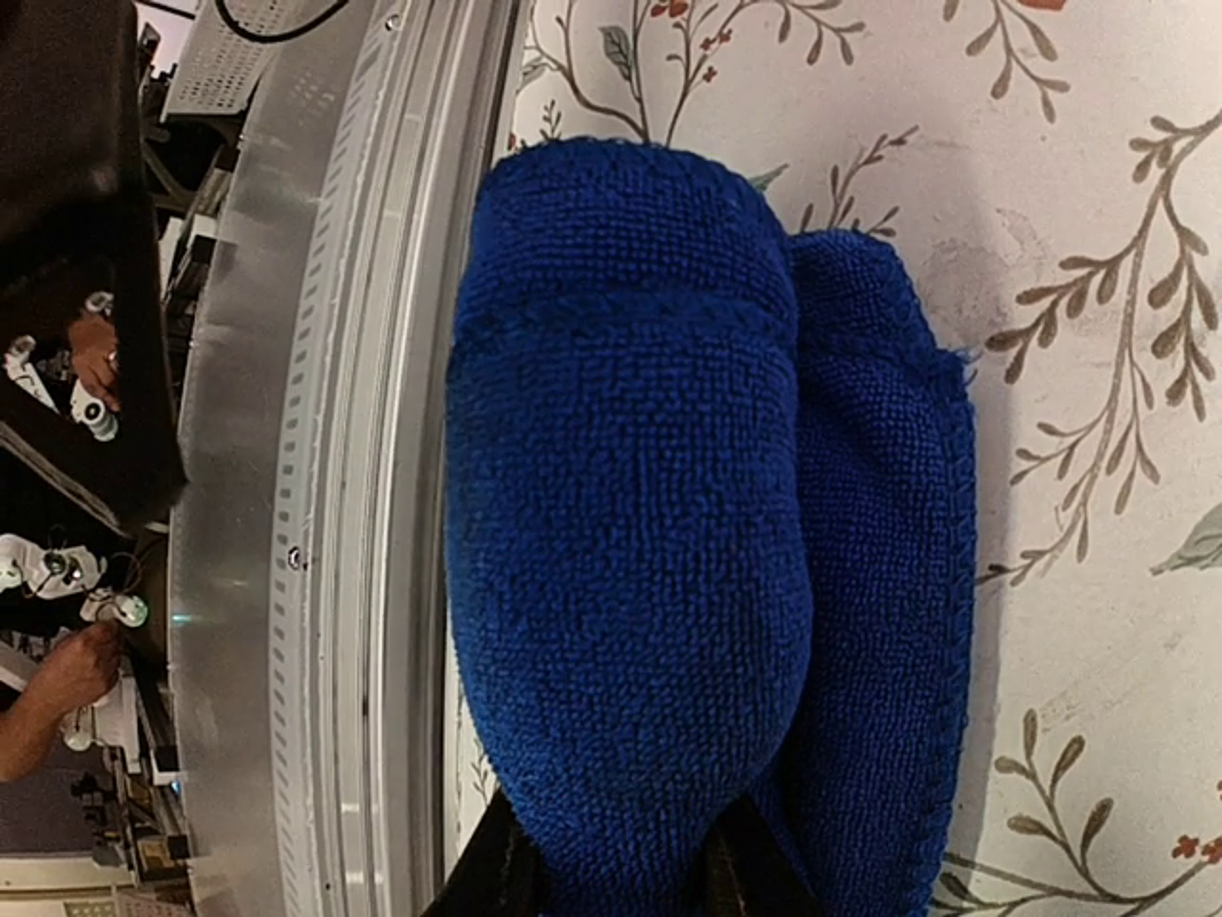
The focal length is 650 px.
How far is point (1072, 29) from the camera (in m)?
0.076
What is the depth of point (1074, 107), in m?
0.077
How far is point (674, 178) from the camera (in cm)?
7.2
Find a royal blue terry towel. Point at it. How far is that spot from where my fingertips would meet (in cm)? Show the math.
Where the fingertips would meet: at (622, 787), depth ~ 9.3 cm
Royal blue terry towel: at (625, 554), depth ~ 6.6 cm
Ahead = object depth - fingertip depth = 6.6 - 9.3 = -2.7 cm
Right of the fingertips ~ 0.0 cm
Down from the fingertips ~ -4.2 cm
Straight-line distance = sqrt(ahead**2 + right**2 + down**2) = sqrt((-2.7)**2 + 0.0**2 + (-4.2)**2) = 5.0 cm
